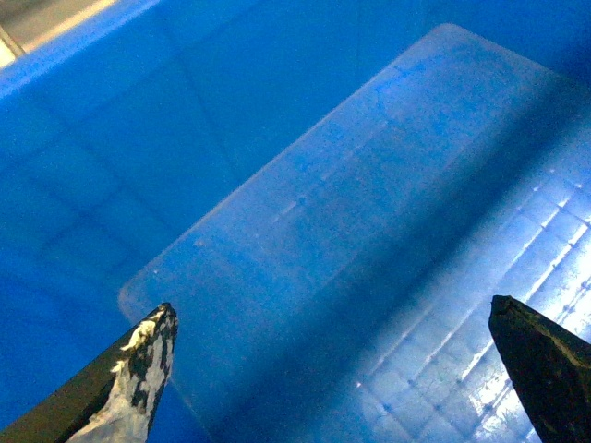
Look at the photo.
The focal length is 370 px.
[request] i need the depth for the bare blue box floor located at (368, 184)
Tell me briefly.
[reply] 0.302m.
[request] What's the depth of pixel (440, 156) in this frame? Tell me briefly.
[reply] Roughly 0.309m.
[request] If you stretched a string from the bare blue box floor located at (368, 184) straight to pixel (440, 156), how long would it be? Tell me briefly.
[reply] Looks like 0.066m.
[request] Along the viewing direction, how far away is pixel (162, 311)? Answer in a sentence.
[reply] That's 0.092m.
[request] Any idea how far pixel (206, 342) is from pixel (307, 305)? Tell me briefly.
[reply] Close to 0.074m.
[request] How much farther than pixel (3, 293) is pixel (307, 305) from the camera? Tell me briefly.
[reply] 0.086m farther.
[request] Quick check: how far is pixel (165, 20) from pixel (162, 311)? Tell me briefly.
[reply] Roughly 0.148m in a straight line.
